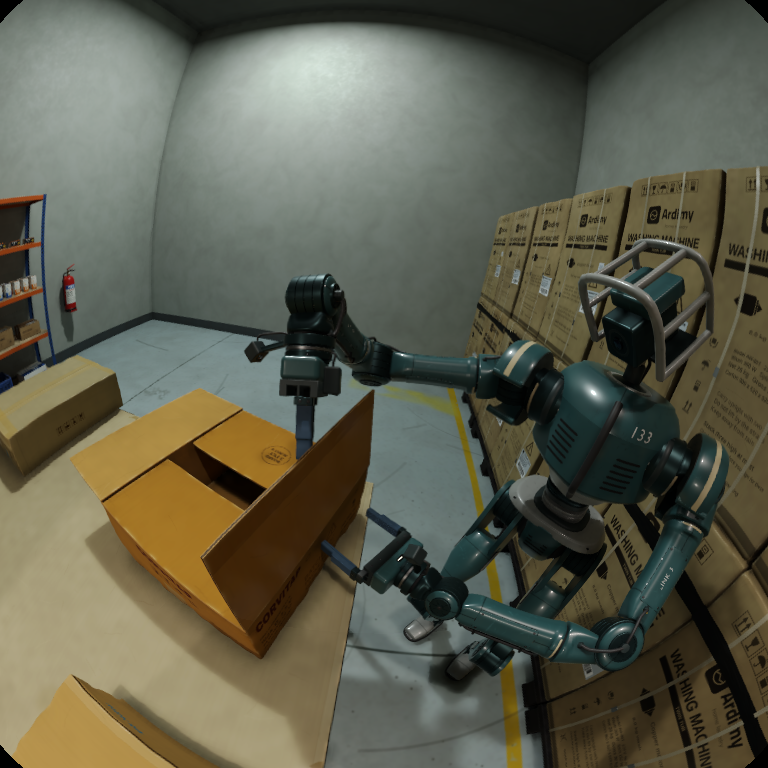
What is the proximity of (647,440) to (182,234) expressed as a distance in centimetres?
474.2

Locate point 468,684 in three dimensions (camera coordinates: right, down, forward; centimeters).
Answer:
(34.4, 122.2, 84.7)

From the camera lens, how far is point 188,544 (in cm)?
37.8

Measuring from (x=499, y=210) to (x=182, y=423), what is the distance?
138.94 inches

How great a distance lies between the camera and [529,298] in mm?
1958

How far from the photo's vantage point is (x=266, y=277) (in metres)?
3.507

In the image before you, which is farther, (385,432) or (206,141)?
(206,141)

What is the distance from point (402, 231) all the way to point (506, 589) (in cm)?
332.4

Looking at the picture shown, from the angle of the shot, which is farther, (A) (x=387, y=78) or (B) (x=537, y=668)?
(A) (x=387, y=78)

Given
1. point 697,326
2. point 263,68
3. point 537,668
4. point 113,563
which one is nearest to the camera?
point 113,563

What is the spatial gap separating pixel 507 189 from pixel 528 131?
824 millimetres

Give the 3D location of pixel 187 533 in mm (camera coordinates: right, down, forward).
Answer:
(-309, 235, 395)

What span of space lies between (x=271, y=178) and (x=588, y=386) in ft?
12.621

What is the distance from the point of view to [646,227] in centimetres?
80.4

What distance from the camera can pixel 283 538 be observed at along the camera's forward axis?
355mm

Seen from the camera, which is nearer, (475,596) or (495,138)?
(475,596)

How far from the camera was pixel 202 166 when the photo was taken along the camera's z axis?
2913 mm

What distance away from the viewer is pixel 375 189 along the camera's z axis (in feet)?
9.854

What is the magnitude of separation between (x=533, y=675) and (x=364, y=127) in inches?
177.12

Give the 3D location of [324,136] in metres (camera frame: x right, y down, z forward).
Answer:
(-0.665, -2.767, 2.758)

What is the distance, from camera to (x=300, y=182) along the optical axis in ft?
9.869

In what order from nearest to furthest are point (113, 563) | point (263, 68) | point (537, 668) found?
1. point (113, 563)
2. point (537, 668)
3. point (263, 68)

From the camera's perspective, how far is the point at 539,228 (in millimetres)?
1872
